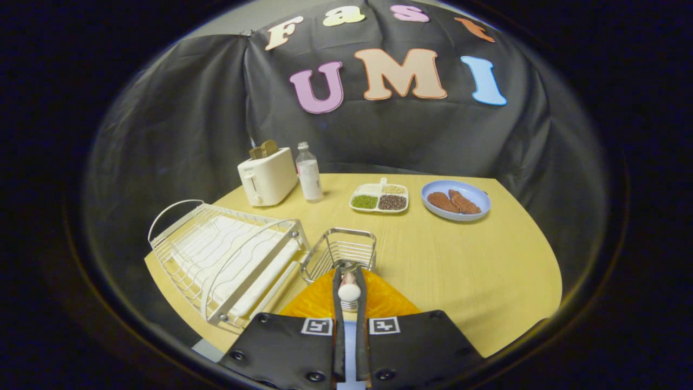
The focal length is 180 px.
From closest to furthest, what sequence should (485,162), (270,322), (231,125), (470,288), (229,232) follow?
(270,322)
(470,288)
(229,232)
(485,162)
(231,125)

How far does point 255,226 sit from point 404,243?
0.36 m

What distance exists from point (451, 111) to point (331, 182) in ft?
2.05

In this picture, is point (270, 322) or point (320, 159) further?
point (320, 159)

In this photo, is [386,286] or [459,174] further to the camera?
[459,174]

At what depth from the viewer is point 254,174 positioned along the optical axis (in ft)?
1.61

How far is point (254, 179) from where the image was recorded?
499 millimetres

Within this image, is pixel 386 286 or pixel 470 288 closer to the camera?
pixel 386 286

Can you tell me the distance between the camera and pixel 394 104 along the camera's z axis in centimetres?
63.5

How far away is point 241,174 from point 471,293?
0.68 m

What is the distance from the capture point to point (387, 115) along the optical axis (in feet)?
2.22

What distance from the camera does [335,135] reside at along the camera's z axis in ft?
2.64

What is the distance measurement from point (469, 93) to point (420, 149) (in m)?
0.41

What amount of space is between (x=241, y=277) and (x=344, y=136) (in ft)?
2.52

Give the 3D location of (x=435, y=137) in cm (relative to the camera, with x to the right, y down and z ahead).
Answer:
(37.3, -32.2, 65.4)

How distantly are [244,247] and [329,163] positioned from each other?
67.7 centimetres

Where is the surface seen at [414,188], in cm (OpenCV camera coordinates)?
(21.0, -5.0, 53.8)

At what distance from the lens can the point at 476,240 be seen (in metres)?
0.30

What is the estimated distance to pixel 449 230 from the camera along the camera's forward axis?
1.130 feet

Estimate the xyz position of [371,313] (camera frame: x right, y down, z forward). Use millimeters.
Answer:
(12, 68, 76)

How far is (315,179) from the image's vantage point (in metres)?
0.52

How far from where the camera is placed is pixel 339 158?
87.0 centimetres

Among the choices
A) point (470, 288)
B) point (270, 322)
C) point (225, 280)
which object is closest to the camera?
point (270, 322)
